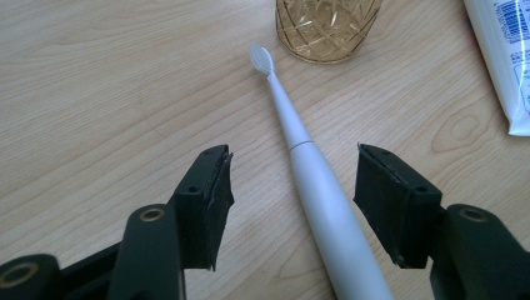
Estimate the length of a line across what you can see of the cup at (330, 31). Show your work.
Real span ≈ 6.3 cm
Edge pixels: (278, 31), (368, 31)
Span in pixels = 368 - 278 = 90 px
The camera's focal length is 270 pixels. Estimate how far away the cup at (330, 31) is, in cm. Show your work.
Distance from the camera = focal length * real span / span in pixels = 270 * 6.3 / 90 = 18.9 cm
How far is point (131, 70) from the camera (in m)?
0.201
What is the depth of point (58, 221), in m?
0.157
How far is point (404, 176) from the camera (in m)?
0.076
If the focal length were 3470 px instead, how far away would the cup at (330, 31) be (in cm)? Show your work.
Distance from the camera = focal length * real span / span in pixels = 3470 * 6.3 / 90 = 242.9 cm
